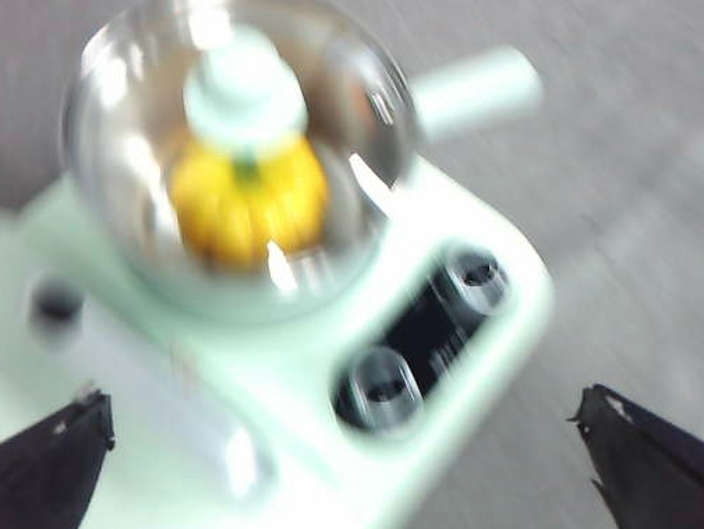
Report the depth difference of the spot at (450, 48) with respect to the spot at (598, 505). Report lengths in centimetres. Reply in plain English.
Around 11.8 centimeters, I think.
how far away is the spot at (142, 16) from the camera in this shot
Report lengths in centimetres. Reply in plain English.
Close to 29.1 centimeters.
Let me check the distance from the spot at (598, 505) to the spot at (524, 204). Report lengths in centimetres. Reply in plain English.
Straight line: 20.2 centimeters.
what's the gap in depth from the spot at (248, 281) to the spot at (524, 204)
Report lengths in centimetres. Reply in plain English.
19.6 centimeters.
What's the distance from my viewpoint to the spot at (646, 14)? Report lengths in centimetres. Reply in plain English.
Estimated at 53.6 centimeters.
